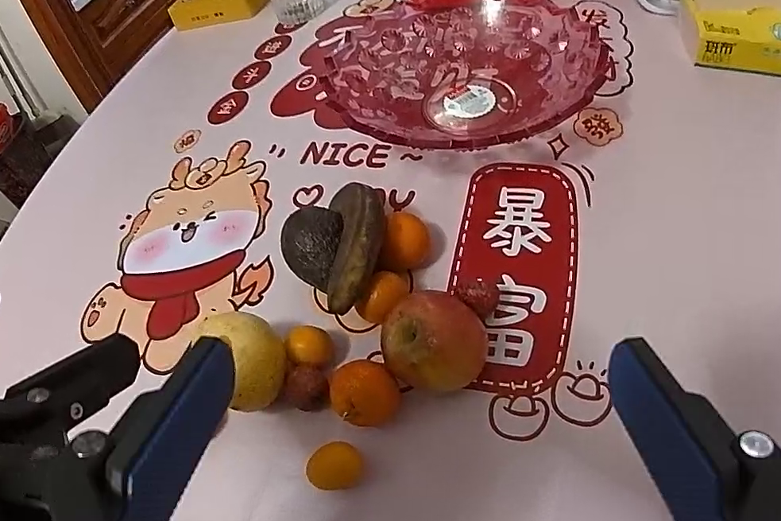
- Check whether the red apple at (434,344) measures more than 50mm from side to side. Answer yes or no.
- yes
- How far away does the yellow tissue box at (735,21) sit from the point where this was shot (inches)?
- From the viewpoint of this photo, the yellow tissue box at (735,21) is 17.7in away.
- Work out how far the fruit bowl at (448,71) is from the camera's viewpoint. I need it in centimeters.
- The camera is separated from the fruit bowl at (448,71) by 54.0cm.
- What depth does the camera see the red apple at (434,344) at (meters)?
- In this image, the depth of the red apple at (434,344) is roughly 0.281m.
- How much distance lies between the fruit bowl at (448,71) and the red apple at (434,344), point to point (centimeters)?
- The fruit bowl at (448,71) and the red apple at (434,344) sit about 35.0cm from each other.
